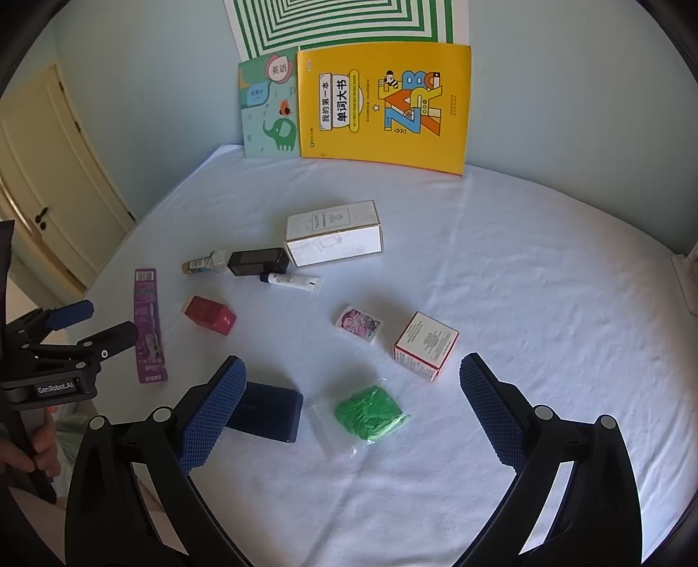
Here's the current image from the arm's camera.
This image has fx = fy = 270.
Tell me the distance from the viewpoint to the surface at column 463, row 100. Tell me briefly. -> About 32.6cm from the camera.
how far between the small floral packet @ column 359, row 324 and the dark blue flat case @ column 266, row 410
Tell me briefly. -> approx 12.5cm
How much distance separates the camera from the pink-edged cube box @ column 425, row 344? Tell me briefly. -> Its depth is about 21.2cm.
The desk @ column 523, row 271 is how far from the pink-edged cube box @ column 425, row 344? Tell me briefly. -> I'd say 18.2cm.
